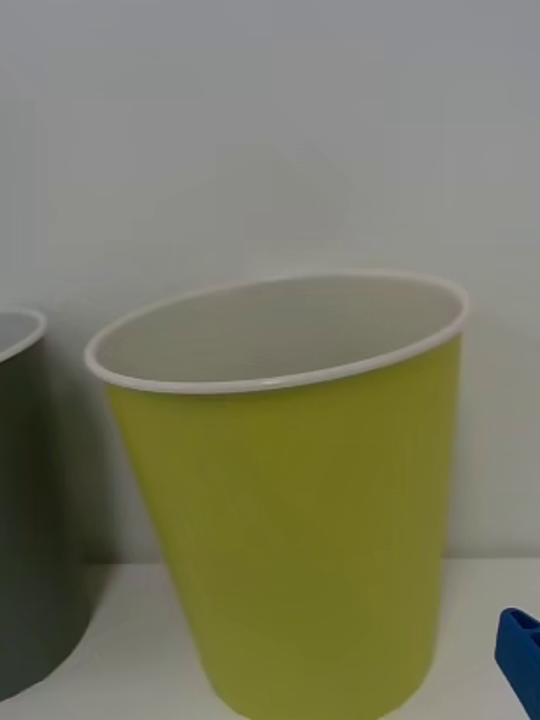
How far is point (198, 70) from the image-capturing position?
43.4cm

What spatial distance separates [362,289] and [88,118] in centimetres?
20.7

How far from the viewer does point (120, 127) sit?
452mm

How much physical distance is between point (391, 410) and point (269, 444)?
0.183 ft

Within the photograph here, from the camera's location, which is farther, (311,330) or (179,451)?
(311,330)

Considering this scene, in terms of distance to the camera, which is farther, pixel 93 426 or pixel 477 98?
pixel 93 426

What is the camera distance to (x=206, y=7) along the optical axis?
422 millimetres

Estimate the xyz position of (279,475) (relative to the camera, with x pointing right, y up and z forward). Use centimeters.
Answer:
(0.4, -5.2, 30.4)

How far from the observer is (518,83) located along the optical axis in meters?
0.41

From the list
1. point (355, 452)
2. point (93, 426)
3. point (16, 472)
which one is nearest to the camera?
point (355, 452)

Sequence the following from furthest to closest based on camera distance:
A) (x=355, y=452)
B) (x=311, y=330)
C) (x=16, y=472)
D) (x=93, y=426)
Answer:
(x=93, y=426), (x=311, y=330), (x=16, y=472), (x=355, y=452)

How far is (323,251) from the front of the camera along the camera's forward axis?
462 mm

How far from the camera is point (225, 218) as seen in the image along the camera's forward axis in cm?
46.2

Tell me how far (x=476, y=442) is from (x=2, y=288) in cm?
36.1

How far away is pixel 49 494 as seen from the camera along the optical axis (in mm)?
447

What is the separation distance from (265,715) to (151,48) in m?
0.41

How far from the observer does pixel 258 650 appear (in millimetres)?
360

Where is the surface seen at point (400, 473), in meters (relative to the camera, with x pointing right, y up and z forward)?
(0.061, -0.054, 0.321)

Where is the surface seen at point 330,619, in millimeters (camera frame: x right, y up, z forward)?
(31, -134, 344)

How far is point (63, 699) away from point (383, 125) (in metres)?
0.42

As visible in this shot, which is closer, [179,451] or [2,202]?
[179,451]

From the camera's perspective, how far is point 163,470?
12.87 inches

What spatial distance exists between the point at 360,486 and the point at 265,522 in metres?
0.05
